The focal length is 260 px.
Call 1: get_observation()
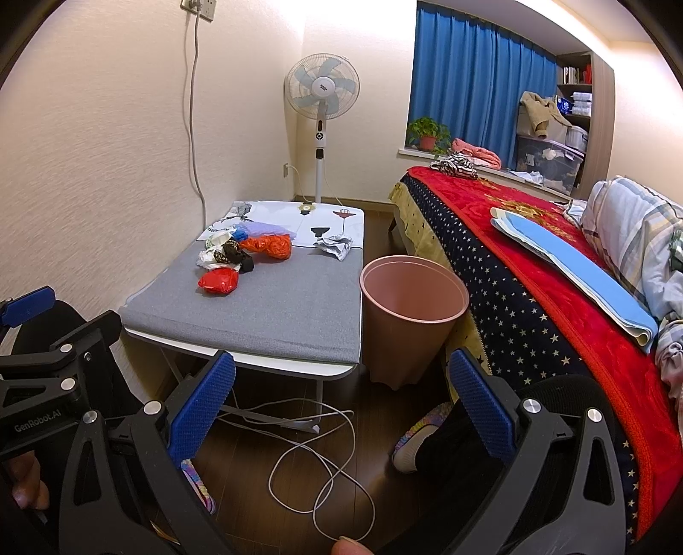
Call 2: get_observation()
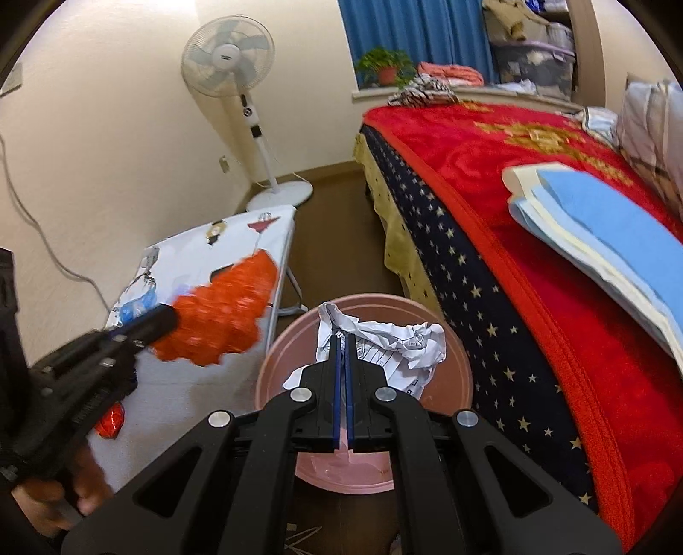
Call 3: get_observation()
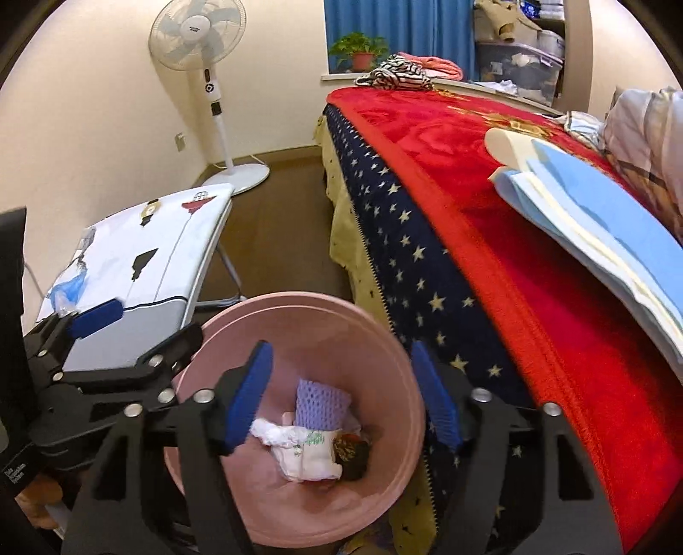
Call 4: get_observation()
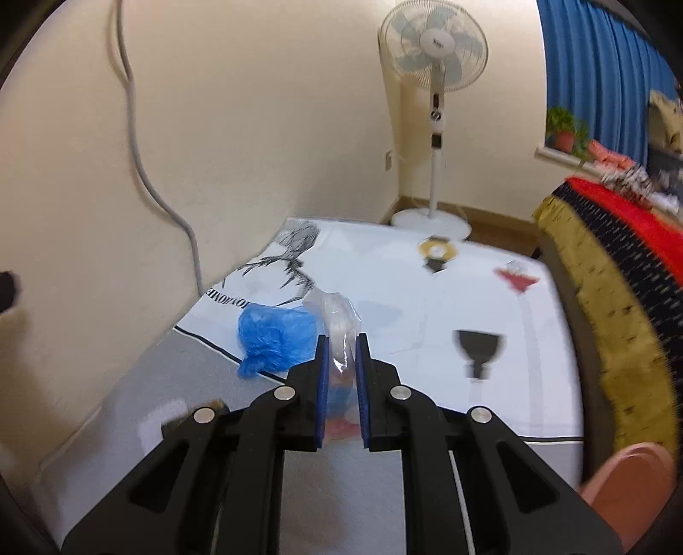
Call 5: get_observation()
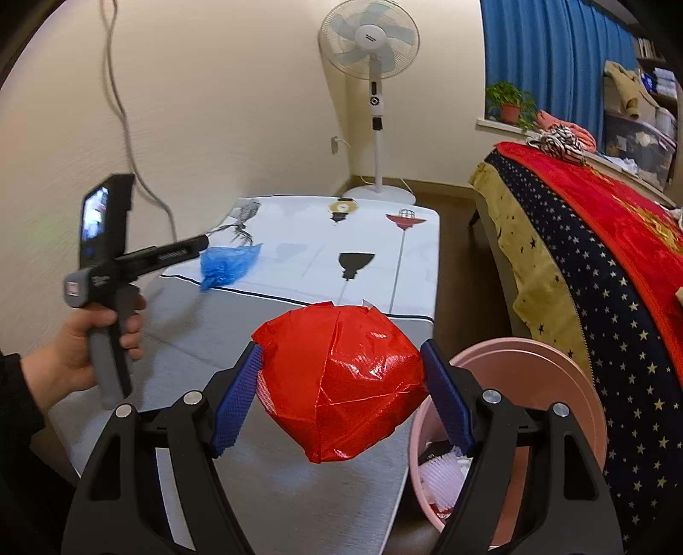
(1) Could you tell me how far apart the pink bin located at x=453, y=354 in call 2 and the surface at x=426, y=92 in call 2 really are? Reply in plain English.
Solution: It comes to 817mm.
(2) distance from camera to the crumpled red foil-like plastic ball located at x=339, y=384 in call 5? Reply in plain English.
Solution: Around 94mm.
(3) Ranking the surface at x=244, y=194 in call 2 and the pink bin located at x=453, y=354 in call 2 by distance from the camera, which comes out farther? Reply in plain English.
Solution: Probably the surface at x=244, y=194 in call 2.
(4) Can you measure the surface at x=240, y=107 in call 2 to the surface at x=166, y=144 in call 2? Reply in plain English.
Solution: Straight line: 695mm.
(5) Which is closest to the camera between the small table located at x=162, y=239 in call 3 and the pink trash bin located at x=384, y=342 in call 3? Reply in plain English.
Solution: The pink trash bin is in front.
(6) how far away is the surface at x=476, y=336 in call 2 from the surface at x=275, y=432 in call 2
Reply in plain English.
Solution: About 213mm, straight-line.
